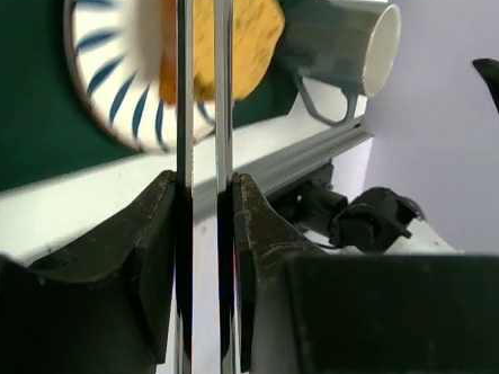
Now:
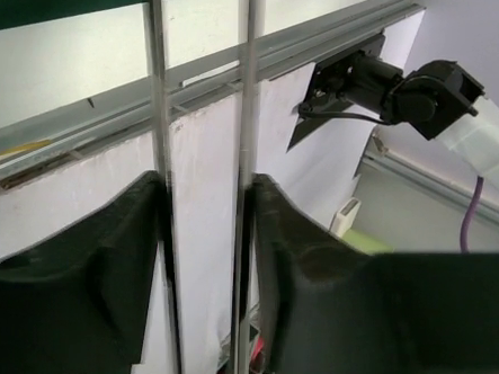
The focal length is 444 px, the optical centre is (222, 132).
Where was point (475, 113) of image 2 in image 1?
[409, 235]
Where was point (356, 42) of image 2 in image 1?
[304, 173]
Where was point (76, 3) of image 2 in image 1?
[33, 180]
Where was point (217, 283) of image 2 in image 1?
out of view
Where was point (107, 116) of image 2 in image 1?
hidden
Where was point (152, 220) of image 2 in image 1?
on the gripper
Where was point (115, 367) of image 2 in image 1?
on the gripper
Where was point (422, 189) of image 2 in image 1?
hidden
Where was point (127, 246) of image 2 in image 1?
on the gripper
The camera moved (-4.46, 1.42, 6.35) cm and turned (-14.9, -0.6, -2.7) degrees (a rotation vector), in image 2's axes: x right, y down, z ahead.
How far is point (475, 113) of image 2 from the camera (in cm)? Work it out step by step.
Match in image 1: (409, 235)
Lens distortion: small
Corrected for the turn = (409, 235) rotated by (14.9, 0.6, 2.7) degrees = (407, 127)
Parallax in x = 407 - 475 = -68 px
Pixels from centre = 407 - 222 = 185 px
Depth = (focal length * move right - pixels from centre * move ahead) / parallax = (444 * (-4.46) - 185 * 6.35) / (-68) = (-1980.24 - 1174.75) / (-68) = -3154.99 / (-68) = 46.4 cm
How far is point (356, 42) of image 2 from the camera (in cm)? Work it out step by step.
Match in image 1: (304, 173)
Lens distortion: small
Corrected for the turn = (304, 173) rotated by (14.9, 0.6, 2.7) degrees = (310, 61)
Parallax in x = 310 - 356 = -46 px
Pixels from centre = 310 - 222 = 88 px
Depth = (focal length * move right - pixels from centre * move ahead) / parallax = (444 * (-4.46) - 88 * 6.35) / (-46) = (-1980.24 - 558.8) / (-46) = -2539.04 / (-46) = 55.2 cm
